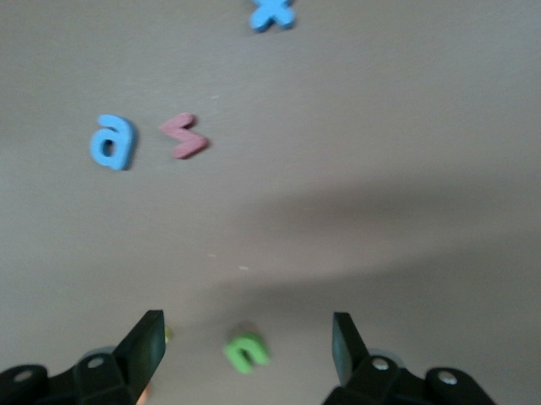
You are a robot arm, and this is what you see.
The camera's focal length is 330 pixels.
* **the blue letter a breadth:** 0.026 meters
